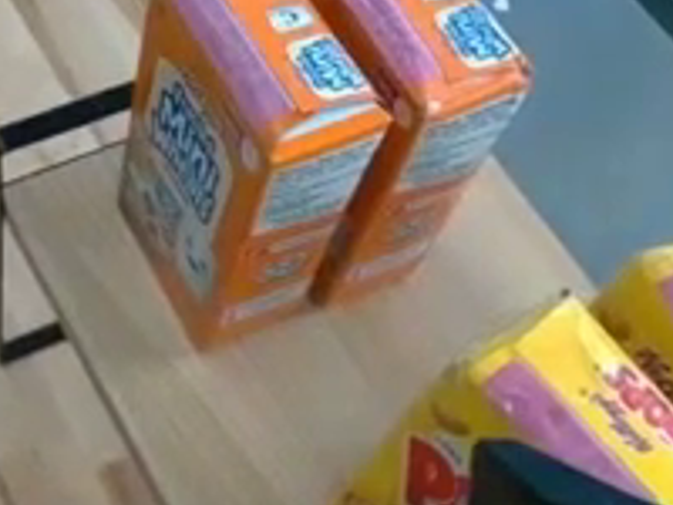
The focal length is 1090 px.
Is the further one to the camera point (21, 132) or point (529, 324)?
point (21, 132)

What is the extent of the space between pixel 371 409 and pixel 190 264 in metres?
0.087

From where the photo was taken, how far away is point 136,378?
0.385m

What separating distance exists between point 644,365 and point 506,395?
0.201 feet

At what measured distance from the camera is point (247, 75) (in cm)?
30.7

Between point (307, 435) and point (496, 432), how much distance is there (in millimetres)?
121

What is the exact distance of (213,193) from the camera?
13.32 inches

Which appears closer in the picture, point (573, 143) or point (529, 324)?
point (529, 324)

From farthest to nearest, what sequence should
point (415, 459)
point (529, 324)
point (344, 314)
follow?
1. point (344, 314)
2. point (415, 459)
3. point (529, 324)

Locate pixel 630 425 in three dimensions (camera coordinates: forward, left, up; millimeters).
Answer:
(276, -68, -42)

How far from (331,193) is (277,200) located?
0.022 meters

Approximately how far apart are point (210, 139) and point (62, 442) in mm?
244

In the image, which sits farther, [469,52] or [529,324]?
[469,52]

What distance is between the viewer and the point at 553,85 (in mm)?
1971

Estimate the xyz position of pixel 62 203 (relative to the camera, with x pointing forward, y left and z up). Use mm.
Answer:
(414, 106, 19)

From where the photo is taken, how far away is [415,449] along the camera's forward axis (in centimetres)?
31.4

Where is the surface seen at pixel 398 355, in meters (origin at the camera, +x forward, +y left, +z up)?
(0.419, -0.022, -0.039)

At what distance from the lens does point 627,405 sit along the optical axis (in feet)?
0.915

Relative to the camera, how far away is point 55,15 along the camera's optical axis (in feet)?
2.146

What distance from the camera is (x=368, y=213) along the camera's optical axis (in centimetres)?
36.3

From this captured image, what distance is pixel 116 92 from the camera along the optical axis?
0.406m

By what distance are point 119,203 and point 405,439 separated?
0.161m

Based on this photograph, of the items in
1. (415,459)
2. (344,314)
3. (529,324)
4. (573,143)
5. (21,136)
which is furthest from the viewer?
(573,143)
